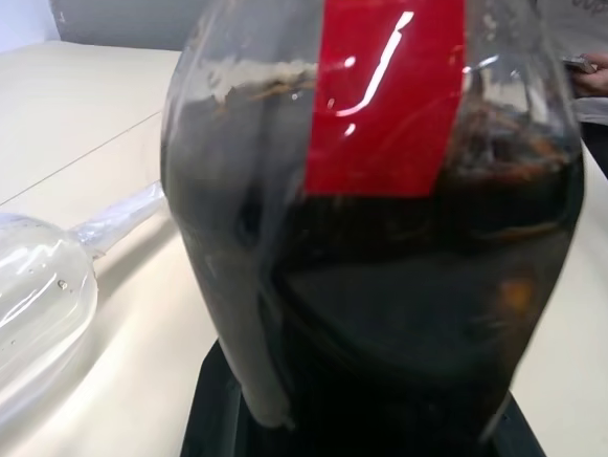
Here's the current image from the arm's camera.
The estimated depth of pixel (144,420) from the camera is 141 mm.
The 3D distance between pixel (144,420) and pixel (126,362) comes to 28 mm.
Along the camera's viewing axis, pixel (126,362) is 160 mm out.
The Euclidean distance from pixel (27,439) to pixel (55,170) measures 209 mm.
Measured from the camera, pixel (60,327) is 143 mm away.
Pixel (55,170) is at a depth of 288 mm.
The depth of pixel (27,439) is 133 mm.
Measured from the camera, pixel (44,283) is 139 mm away.
